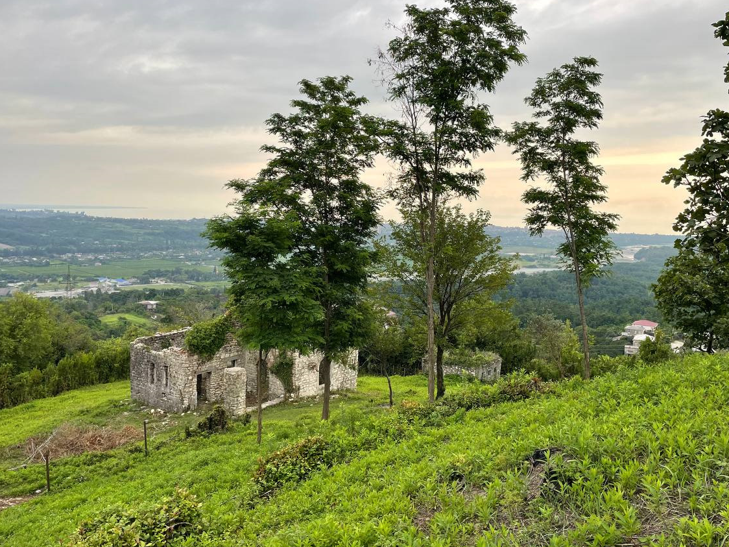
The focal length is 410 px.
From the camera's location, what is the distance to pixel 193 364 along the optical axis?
2030 centimetres

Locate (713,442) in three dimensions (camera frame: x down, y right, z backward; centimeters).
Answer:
(166, 344, -394)

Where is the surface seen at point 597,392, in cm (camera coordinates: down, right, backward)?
(201, 393, -680)

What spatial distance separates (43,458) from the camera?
42.3ft

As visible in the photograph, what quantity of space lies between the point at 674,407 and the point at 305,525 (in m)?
4.64

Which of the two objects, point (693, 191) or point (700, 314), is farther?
point (700, 314)

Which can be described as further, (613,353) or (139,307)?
(139,307)

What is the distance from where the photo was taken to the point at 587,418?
5.51 metres

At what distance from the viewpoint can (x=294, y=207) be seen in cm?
1310

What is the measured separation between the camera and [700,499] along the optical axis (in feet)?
10.5

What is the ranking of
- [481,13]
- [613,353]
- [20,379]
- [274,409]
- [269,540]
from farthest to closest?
[613,353], [20,379], [274,409], [481,13], [269,540]

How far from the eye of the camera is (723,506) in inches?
123

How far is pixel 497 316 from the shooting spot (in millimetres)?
17986

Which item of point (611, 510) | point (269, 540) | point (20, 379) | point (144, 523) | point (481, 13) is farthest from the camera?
point (20, 379)

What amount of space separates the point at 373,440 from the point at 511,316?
13184mm

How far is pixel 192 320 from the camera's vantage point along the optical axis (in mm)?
36884

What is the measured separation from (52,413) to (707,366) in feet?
89.8

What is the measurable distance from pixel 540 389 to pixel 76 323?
53231 mm

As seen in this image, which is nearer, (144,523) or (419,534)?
(419,534)

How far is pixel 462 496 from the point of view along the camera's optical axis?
4.27 m

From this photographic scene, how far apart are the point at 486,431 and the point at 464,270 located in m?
12.2

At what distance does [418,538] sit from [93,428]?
18550mm

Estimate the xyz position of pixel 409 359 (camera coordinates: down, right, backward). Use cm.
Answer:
(778, 413, -3726)
